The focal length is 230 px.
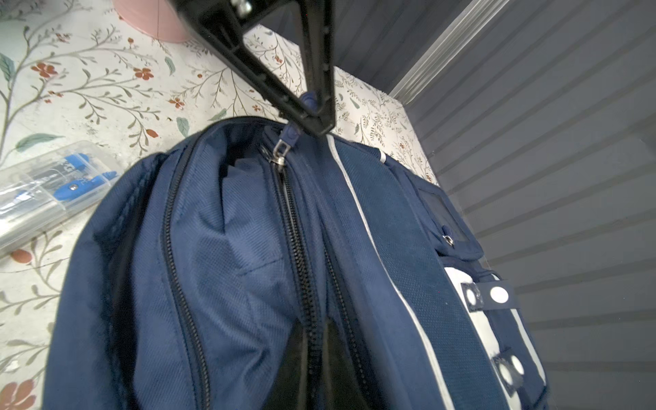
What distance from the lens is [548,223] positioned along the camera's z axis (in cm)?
41.6

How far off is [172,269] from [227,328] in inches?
1.46

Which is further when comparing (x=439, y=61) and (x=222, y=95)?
(x=439, y=61)

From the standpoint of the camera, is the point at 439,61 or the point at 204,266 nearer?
the point at 204,266

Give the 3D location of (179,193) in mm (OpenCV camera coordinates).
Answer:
(-71, -3, 119)

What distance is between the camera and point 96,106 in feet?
0.72

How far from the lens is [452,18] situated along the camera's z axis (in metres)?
0.57

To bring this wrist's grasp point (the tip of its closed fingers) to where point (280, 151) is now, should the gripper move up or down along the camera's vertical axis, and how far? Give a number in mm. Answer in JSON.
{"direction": "up", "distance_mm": 76}

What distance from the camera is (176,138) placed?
0.817 ft

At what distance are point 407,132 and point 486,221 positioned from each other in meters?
0.27

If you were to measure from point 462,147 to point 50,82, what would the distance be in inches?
27.40

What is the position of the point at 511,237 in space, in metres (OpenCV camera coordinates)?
(0.390, 0.071, 0.459)

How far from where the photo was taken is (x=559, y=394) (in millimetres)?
378

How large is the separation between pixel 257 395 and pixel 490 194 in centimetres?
57.9

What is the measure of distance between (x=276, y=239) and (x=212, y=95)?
0.882 feet

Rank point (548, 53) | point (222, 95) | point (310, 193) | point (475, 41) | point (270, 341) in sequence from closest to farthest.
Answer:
point (270, 341)
point (310, 193)
point (222, 95)
point (548, 53)
point (475, 41)

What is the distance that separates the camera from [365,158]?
0.798ft

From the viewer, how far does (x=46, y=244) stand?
0.16m

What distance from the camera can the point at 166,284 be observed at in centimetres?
10.8

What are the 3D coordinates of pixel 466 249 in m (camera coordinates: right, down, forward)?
(0.193, 0.060, 0.295)

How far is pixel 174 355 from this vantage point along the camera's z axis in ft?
0.33

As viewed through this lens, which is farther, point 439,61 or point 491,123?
point 439,61

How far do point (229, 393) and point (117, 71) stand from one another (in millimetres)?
314

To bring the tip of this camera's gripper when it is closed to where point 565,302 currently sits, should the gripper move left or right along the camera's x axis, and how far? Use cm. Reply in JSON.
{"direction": "right", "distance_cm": 41.9}

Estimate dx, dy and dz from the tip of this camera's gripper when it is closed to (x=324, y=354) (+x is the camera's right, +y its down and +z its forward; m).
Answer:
(0.004, -0.004, -0.020)

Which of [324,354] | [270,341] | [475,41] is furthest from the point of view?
[475,41]

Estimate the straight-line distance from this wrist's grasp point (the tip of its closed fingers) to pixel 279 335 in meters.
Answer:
0.01
